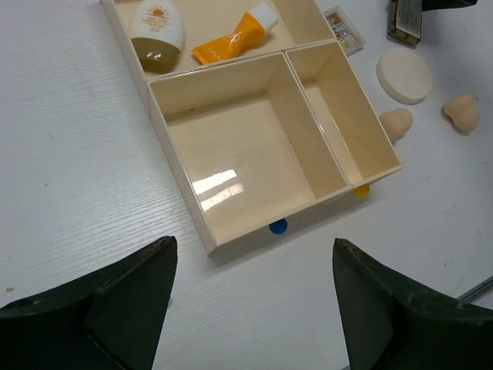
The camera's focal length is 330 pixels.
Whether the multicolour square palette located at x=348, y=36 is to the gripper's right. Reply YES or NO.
YES
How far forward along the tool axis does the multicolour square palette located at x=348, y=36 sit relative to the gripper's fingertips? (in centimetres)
42 centimetres forward.
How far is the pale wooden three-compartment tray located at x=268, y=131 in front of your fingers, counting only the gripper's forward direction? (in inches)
10 inches or so.
